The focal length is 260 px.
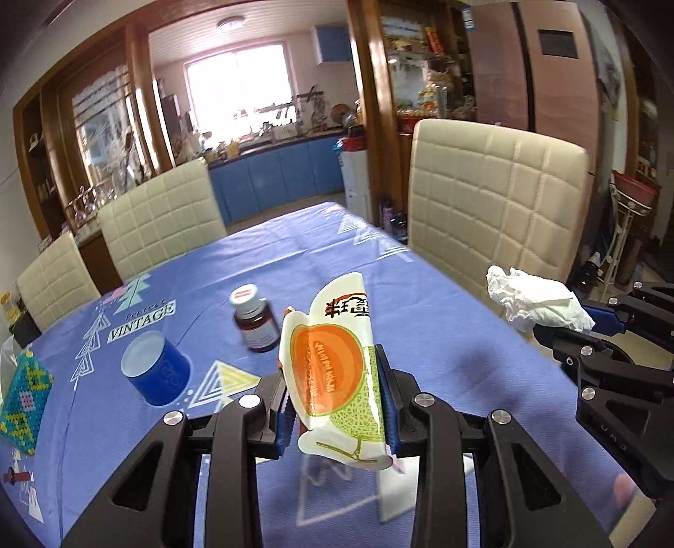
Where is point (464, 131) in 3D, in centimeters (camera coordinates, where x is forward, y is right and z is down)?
(39.2, 24.7, -30.0)

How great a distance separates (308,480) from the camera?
0.161 metres

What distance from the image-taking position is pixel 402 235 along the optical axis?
1887 mm

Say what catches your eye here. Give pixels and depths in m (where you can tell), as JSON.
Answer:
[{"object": "blue can", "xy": [156, 371], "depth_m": 0.214}, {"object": "beaded tissue box", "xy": [23, 396]}, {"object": "table", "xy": [442, 329], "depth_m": 0.264}, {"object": "white cap", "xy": [244, 296], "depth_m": 0.251}]

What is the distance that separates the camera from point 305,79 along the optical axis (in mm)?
2635

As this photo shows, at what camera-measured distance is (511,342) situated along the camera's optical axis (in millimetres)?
230

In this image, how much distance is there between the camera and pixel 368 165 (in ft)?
6.183

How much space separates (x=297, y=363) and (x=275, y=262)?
13.93 inches

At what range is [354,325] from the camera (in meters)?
0.105

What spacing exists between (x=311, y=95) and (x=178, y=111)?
5.813 ft

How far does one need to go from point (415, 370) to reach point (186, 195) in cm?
70.4

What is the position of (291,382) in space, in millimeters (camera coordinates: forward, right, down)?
(85, -16, 33)

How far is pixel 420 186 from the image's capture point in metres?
0.540

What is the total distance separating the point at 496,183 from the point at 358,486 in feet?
1.555

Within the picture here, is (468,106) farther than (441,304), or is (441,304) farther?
(468,106)

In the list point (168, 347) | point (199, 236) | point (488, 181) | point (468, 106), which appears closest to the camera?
point (168, 347)

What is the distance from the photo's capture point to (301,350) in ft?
0.321

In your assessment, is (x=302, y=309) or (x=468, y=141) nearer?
(x=302, y=309)
